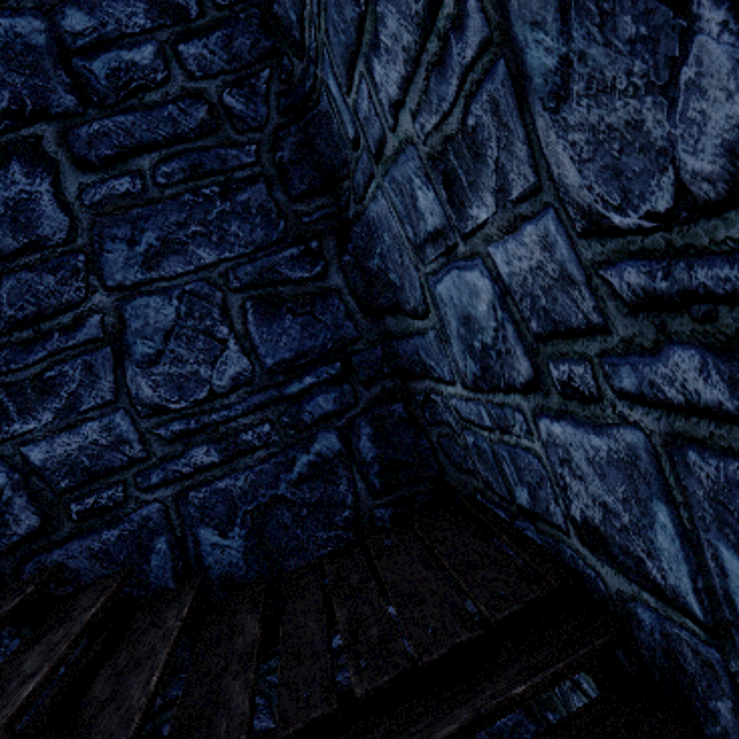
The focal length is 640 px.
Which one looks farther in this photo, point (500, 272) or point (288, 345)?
point (288, 345)

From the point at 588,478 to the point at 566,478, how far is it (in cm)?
22

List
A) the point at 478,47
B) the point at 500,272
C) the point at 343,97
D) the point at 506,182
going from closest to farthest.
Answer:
the point at 478,47
the point at 506,182
the point at 500,272
the point at 343,97

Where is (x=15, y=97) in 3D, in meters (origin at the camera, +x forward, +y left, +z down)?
(4.37, 2.31, -1.82)

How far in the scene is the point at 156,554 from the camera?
4.51 meters

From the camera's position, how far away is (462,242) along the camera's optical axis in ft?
8.13

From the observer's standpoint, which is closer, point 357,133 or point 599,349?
point 599,349

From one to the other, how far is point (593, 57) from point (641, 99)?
16cm

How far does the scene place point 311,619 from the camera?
3.51 meters

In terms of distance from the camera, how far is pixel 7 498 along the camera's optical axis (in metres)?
4.41

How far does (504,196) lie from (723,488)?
1.02 metres

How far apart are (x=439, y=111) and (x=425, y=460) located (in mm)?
2879

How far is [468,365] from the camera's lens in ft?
10.3

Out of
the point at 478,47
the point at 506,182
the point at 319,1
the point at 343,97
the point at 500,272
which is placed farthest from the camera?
the point at 343,97

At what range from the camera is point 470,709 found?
2337 mm

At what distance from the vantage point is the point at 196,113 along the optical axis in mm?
4485

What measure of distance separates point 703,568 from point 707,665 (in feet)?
1.33

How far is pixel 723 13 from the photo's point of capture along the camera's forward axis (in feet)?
2.78

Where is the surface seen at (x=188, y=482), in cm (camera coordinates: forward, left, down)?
(452, 114, 69)

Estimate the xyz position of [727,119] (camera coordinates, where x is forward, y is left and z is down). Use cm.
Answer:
(93, -58, -40)

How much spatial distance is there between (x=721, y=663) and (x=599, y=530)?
58cm

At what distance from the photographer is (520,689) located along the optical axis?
7.61ft

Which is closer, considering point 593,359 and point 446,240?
point 593,359
